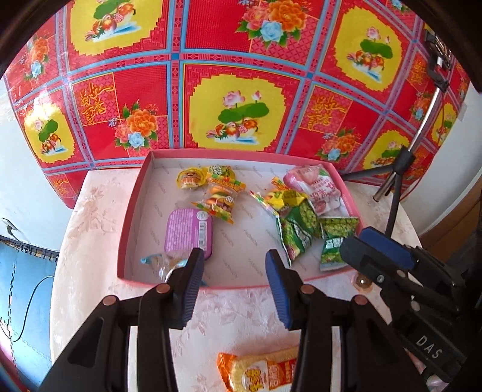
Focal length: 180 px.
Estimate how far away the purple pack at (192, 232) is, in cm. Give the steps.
Actual size ≈ 4.7 cm
Edges: (166, 229), (212, 235)
Apparent size = sqrt((212 - 166)^2 + (235 - 229)^2) = 46 px
Distance from the camera = focal length * actual size / apparent size = 180 * 4.7 / 46 = 18.4 cm
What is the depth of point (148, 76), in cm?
14.6
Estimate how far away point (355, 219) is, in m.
0.203
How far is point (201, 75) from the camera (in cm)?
15.6
